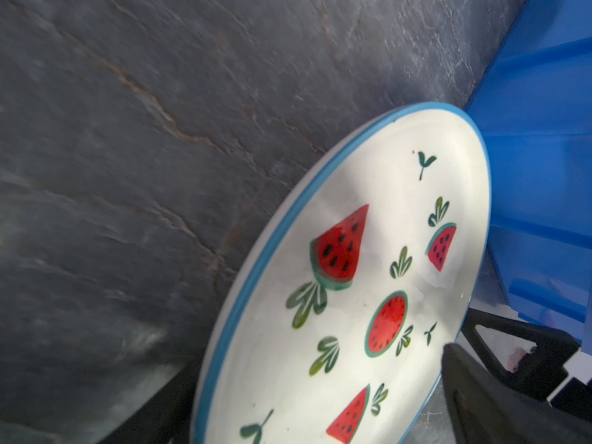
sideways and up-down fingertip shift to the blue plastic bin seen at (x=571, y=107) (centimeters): right: 13.6 / up: 7.7
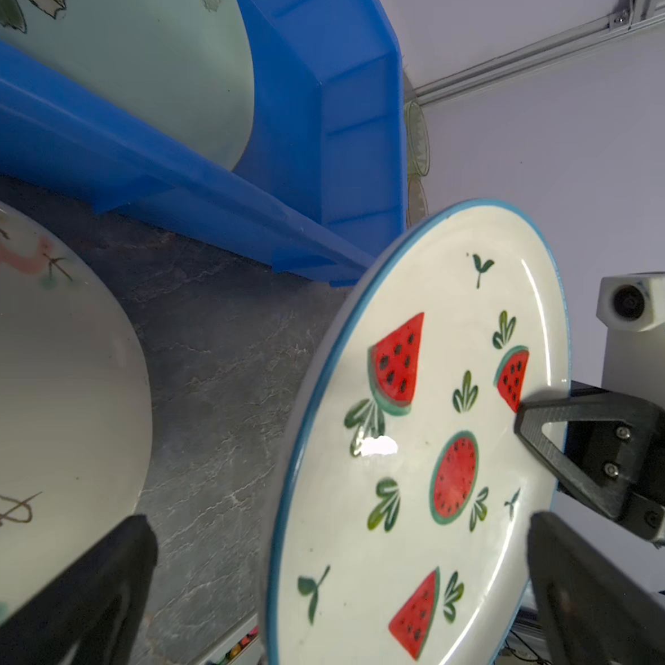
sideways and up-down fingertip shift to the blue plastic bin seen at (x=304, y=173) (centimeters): left: 2.4 / up: 3.8
